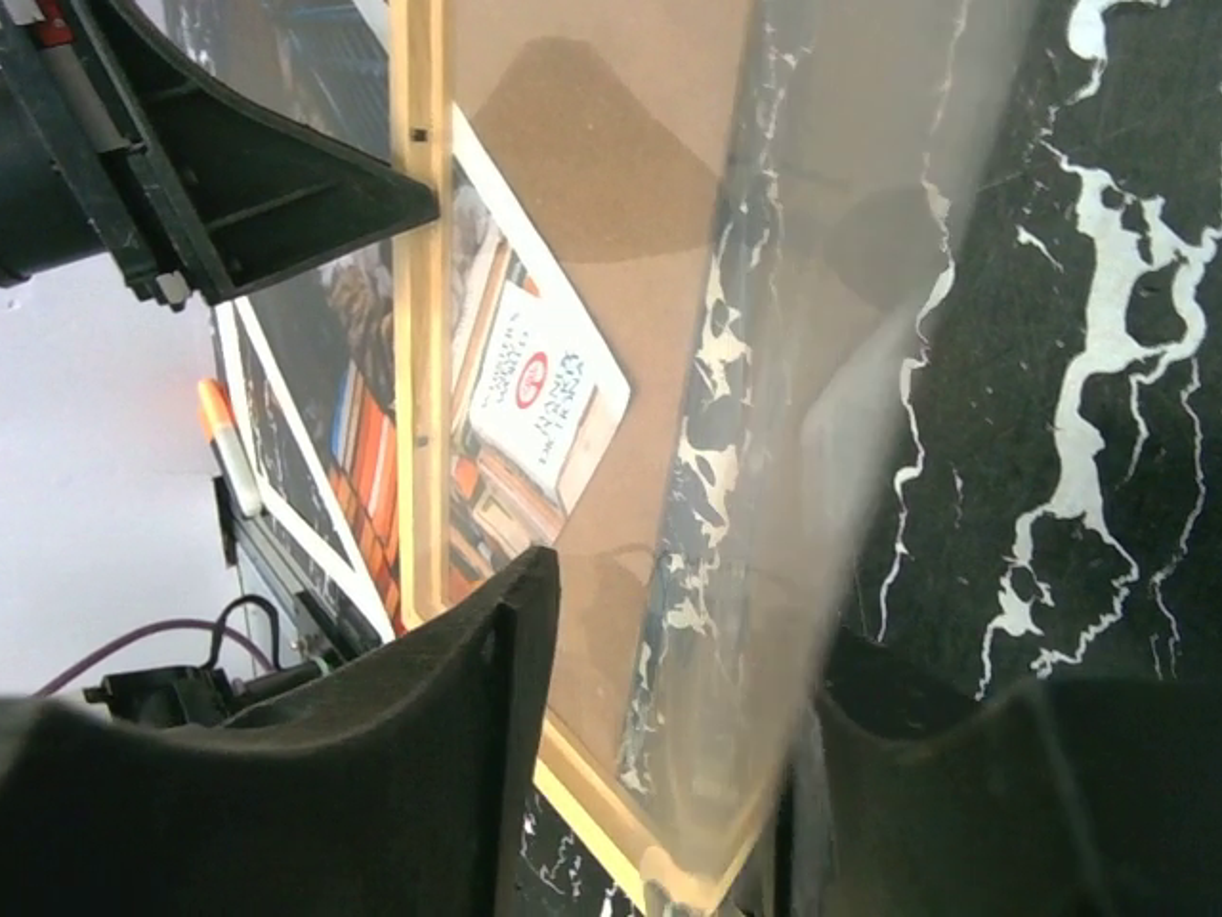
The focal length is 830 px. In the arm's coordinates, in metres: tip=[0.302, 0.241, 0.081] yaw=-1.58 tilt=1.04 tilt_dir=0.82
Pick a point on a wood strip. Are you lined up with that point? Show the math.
Wood strip: pixel (419, 491)
Spot straight below the gripper: (873, 497)
Gap right in the picture ≈ -0.248 m
Gap up in the picture ≈ -0.051 m
Picture right, in the arm's axes = (cos(yaw), sin(yaw)) = (cos(-1.58), sin(-1.58)) = (-0.009, -1.000)
Picture up, in the arm's axes = (-sin(yaw), cos(yaw)) = (1.000, -0.009)
Move = gap right * picture right + gap up * picture up = -0.248 * (-0.009, -1.000) + (-0.051) * (1.000, -0.009) = (-0.049, 0.248) m
Goal = tip + move = (0.302, 0.241) + (-0.049, 0.248) = (0.253, 0.489) m
Length of the move = sqrt((-0.049)^2 + 0.248^2) = 0.253 m
Lined up (within 0.02 m)? 0.253 >= 0.02, so no
